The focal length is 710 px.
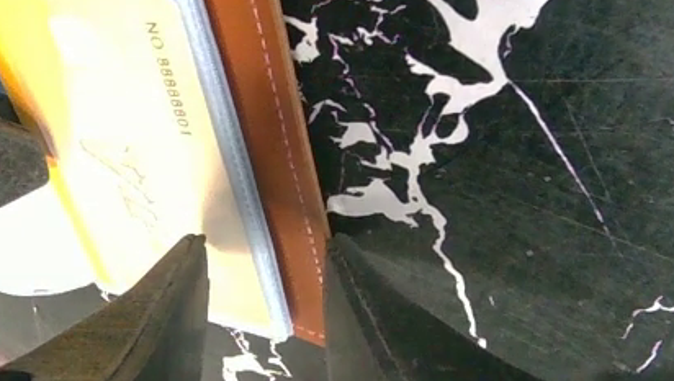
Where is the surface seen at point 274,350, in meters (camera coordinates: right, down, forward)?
(-0.018, 0.044, 0.196)

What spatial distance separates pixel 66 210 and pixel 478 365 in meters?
0.123

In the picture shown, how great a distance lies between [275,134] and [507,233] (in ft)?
0.157

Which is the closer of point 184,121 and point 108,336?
point 108,336

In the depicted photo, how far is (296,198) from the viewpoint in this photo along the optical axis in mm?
143

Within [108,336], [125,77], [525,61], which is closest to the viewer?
[108,336]

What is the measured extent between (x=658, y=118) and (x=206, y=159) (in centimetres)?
8.0

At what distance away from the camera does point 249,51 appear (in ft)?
0.407

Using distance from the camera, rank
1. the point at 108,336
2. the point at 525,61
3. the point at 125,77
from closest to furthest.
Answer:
the point at 108,336, the point at 525,61, the point at 125,77

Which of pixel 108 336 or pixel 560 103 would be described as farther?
pixel 560 103

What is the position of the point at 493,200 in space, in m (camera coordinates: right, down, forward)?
(0.028, 0.002, 0.134)

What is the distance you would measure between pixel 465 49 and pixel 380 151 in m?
0.028

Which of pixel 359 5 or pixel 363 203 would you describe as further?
pixel 363 203

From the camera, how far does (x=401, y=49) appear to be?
0.392 feet

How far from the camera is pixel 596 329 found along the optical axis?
5.79 inches

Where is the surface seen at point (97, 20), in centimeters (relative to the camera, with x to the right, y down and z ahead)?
(-4.5, -3.2, 12.7)

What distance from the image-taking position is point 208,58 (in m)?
0.124

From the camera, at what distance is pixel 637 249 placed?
0.130 metres

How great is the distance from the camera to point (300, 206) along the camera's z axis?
145mm

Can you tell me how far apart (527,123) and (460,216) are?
0.026 metres

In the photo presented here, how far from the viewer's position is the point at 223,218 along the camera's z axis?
0.493 feet

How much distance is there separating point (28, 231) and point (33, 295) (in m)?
0.043

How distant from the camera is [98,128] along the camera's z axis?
146 mm
